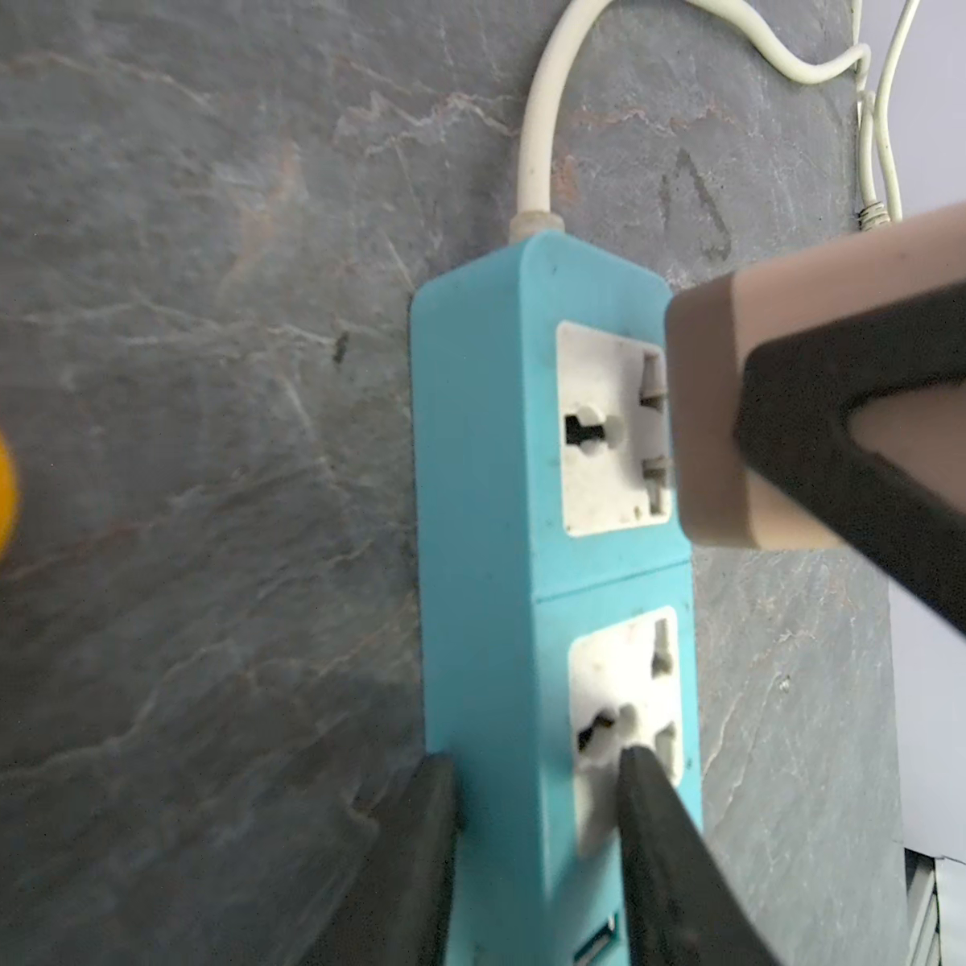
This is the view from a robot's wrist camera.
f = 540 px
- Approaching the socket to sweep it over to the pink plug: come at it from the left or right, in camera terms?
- Left.
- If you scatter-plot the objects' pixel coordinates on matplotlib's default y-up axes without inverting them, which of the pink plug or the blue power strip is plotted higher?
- The blue power strip.
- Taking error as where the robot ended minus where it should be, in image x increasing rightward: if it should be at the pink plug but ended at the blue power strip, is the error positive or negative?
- Negative.
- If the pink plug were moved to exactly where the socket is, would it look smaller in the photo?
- Yes.
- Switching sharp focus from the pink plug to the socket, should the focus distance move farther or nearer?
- Farther.
